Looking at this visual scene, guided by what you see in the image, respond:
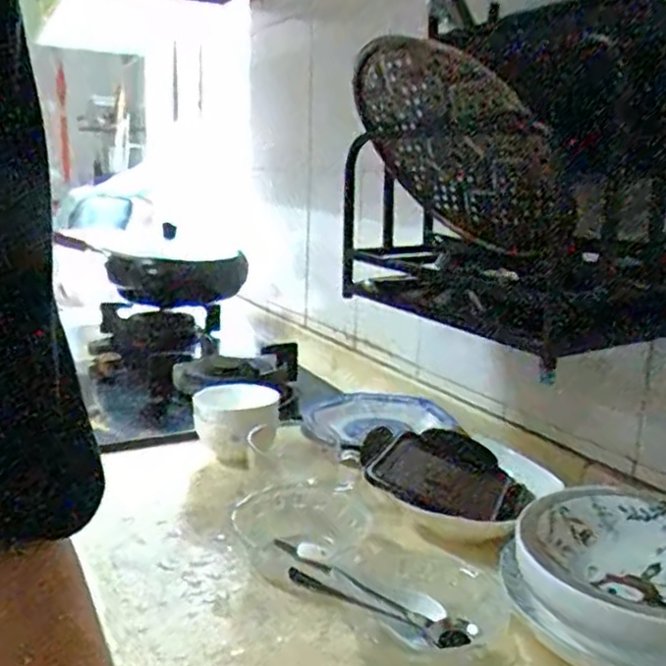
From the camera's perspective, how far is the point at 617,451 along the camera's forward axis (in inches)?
29.01

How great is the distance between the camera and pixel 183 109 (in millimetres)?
2193

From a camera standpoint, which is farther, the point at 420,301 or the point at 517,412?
the point at 517,412

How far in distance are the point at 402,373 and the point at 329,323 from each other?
0.839 feet

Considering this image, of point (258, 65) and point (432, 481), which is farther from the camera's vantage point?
point (258, 65)

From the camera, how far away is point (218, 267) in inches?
53.76

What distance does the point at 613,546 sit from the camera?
1.982 feet

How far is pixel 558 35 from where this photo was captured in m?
0.576

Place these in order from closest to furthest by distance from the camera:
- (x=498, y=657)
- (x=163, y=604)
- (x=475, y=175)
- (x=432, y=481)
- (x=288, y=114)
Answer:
(x=498, y=657) < (x=163, y=604) < (x=475, y=175) < (x=432, y=481) < (x=288, y=114)

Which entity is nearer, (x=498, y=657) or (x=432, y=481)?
(x=498, y=657)

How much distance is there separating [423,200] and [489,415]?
313mm

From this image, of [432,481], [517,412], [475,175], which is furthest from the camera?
[517,412]

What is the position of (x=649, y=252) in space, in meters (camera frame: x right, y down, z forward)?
(0.283, -0.072, 0.602)

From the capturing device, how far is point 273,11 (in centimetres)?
137.6

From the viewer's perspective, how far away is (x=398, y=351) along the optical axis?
1.084m

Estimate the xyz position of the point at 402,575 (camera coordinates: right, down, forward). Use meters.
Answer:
(0.061, 0.213, 0.593)

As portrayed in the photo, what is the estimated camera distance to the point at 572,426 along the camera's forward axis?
78.3 cm

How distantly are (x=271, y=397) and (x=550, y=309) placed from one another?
1.182 feet

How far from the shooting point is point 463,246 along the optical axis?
0.765 meters

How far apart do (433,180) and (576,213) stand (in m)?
0.199

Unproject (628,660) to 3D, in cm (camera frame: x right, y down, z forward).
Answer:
(21.4, 23.8, 48.9)

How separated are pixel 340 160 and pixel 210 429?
574mm

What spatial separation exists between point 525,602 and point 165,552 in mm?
337
